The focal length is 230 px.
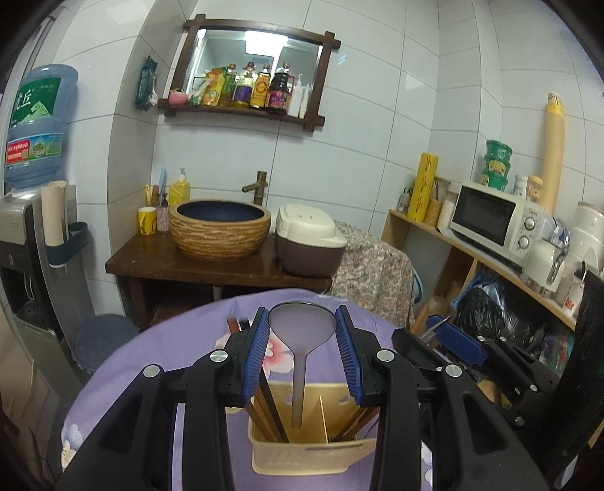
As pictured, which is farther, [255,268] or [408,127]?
[408,127]

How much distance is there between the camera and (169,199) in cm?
89.3

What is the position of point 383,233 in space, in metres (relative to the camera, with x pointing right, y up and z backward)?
(0.479, 0.117, -1.320)

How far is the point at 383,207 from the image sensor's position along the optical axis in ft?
4.139

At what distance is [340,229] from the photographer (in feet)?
3.356

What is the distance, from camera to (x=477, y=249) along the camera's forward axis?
0.773 m

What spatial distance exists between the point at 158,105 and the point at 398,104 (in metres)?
1.227

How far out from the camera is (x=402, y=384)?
60 millimetres

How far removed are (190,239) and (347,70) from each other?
1082 millimetres

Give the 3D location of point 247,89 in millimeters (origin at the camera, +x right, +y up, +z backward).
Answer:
(-232, 687, -779)

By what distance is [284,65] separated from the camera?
0.762 meters

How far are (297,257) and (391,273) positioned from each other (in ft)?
1.272

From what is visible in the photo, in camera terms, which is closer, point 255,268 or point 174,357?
point 174,357

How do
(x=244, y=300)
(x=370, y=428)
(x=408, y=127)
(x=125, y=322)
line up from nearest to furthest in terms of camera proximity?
(x=370, y=428) → (x=244, y=300) → (x=125, y=322) → (x=408, y=127)

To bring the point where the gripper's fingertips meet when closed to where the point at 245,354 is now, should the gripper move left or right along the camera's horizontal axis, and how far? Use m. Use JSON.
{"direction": "left", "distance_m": 0.022}

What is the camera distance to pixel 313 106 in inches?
36.38

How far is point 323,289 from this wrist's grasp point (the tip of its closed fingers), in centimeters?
65.5

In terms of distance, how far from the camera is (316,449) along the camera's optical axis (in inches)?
5.85

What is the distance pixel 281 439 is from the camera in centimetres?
19.8

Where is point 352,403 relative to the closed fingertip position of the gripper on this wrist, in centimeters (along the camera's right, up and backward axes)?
(5.7, -13.8, -9.1)

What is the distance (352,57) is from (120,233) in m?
1.343

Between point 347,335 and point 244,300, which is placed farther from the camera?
point 244,300

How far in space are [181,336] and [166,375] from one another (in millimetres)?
399

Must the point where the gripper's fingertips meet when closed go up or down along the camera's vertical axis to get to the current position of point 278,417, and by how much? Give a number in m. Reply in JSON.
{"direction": "down", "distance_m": 0.137}

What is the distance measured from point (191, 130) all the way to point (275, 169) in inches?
17.65

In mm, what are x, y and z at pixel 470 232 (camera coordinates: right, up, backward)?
(731, 91, -819)

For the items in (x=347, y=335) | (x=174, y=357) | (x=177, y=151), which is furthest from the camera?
(x=177, y=151)
